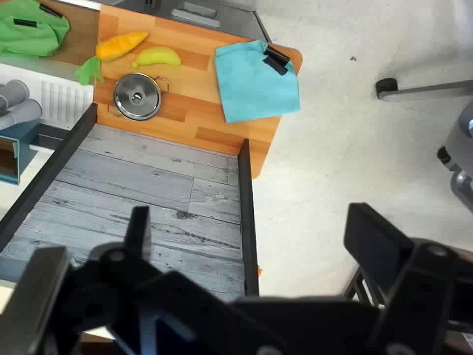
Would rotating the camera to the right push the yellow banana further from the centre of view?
Yes.
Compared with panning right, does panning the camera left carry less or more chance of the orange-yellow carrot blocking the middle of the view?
More.
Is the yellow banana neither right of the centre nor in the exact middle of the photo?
Yes.
